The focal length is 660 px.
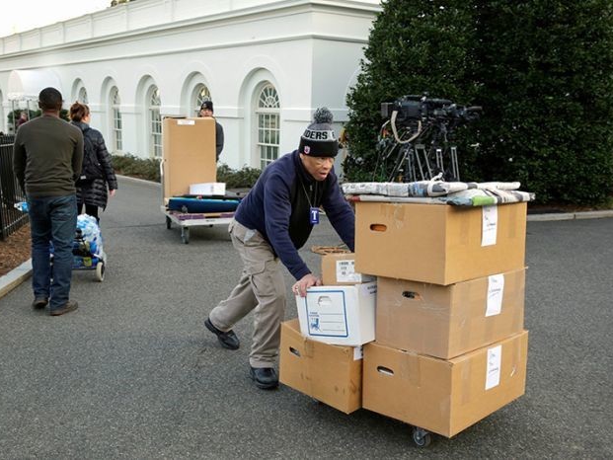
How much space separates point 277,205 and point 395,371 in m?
1.28

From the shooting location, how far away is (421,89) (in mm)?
12630

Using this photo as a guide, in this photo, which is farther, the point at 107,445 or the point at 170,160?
the point at 170,160

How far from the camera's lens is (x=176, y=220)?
32.9 feet

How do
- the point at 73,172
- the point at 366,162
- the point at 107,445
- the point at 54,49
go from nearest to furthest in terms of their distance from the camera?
the point at 107,445 → the point at 73,172 → the point at 366,162 → the point at 54,49

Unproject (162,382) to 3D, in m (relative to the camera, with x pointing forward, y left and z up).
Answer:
(4.73, 1.03, -1.09)

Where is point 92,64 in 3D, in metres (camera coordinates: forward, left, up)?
(28.64, 9.25, 7.14)

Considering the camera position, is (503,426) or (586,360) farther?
(586,360)

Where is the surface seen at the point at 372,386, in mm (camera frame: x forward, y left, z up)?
(3915, -390, -923)

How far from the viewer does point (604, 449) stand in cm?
382

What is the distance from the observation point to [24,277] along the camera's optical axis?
7579 millimetres

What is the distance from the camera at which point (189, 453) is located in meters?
3.73

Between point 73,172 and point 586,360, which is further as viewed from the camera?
point 73,172

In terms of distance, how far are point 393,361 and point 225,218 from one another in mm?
6543

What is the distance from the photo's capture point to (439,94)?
41.6 feet

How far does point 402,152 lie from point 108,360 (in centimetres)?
716

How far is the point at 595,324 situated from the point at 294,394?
3.26 metres

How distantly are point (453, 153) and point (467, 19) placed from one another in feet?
11.7

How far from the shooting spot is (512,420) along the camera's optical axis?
4.20 meters

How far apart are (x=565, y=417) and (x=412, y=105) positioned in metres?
6.83

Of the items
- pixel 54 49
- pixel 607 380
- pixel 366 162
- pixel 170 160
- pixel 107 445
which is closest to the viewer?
pixel 107 445

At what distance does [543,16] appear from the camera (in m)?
12.7

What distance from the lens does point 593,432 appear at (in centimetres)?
402
